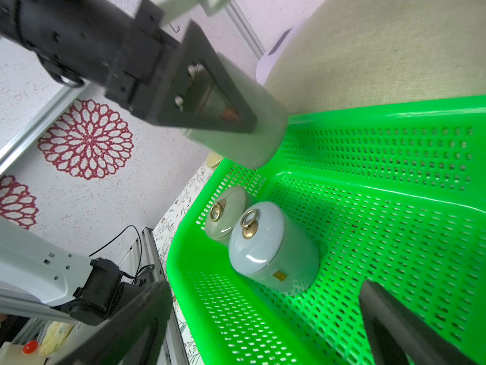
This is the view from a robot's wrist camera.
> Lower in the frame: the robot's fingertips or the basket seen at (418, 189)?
the robot's fingertips
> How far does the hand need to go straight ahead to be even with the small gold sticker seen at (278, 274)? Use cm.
about 8.6cm
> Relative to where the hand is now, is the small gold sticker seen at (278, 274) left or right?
right
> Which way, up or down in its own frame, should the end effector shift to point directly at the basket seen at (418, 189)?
down
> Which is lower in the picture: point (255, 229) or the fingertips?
the fingertips
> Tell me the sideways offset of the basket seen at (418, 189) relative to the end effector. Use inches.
right by 6.5in
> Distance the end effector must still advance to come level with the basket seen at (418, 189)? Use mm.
about 132mm
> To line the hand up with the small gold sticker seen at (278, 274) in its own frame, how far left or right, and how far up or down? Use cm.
right by 1.3cm / down by 9.0cm
